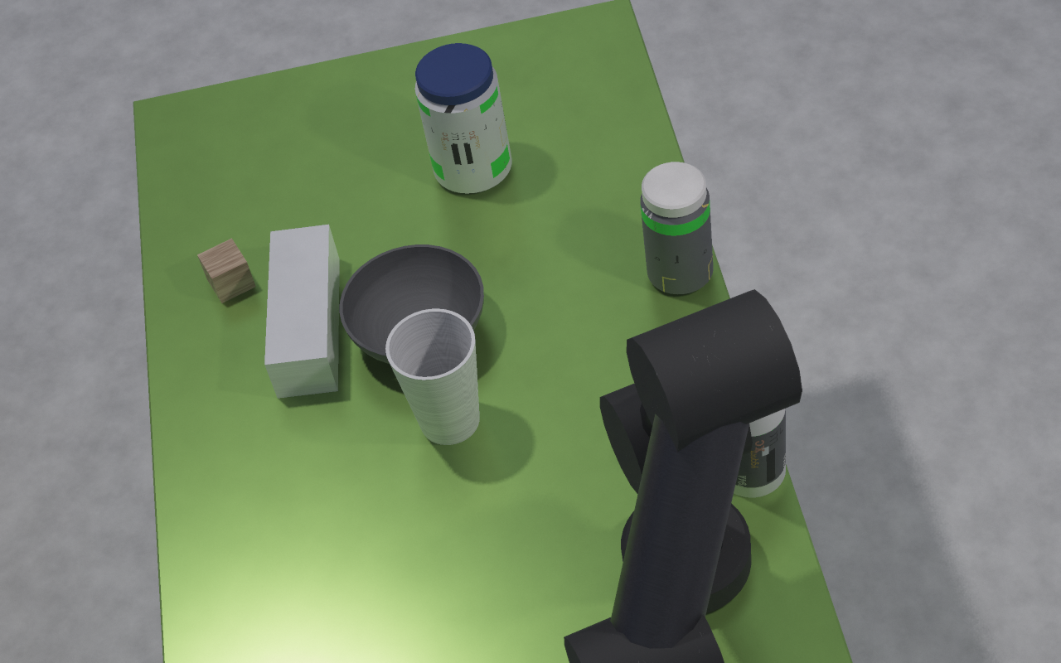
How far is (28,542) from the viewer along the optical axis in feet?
8.116

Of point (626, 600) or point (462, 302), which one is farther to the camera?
point (462, 302)

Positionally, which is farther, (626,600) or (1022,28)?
(1022,28)

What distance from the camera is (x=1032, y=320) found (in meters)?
2.514

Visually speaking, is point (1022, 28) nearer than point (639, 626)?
No

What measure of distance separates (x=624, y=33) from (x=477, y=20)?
3.995 feet

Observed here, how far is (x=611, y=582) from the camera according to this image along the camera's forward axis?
4.777ft

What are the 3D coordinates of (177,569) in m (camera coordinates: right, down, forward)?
(-0.301, 0.203, 1.512)

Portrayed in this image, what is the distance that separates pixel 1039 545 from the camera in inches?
90.04

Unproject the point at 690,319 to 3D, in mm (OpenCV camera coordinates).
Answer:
(102, -8, 1128)

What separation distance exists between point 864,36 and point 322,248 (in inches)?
59.76

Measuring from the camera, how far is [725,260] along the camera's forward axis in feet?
8.690

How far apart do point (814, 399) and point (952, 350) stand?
0.693ft

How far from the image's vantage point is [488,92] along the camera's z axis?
5.461 feet

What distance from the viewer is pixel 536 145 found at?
178.1cm

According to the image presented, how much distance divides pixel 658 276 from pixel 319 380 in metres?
0.323

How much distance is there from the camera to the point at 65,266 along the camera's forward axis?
2.798 m
